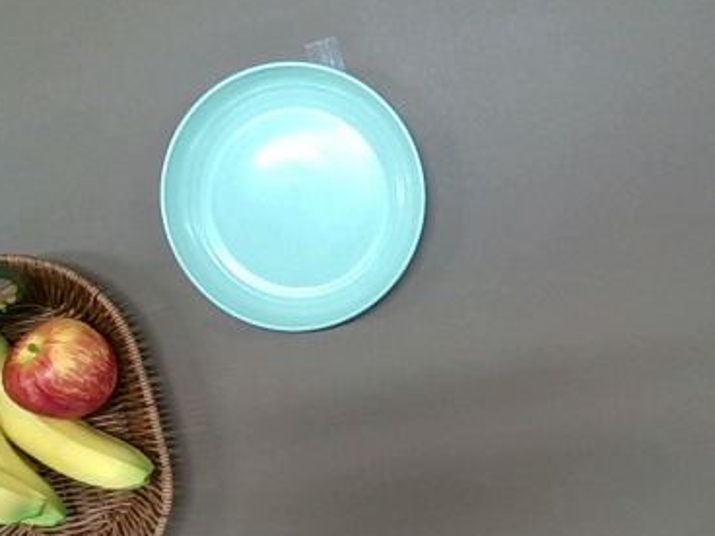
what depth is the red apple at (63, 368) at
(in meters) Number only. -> 0.535
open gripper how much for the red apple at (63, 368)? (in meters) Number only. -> 0.074
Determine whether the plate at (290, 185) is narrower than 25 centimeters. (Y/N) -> Y
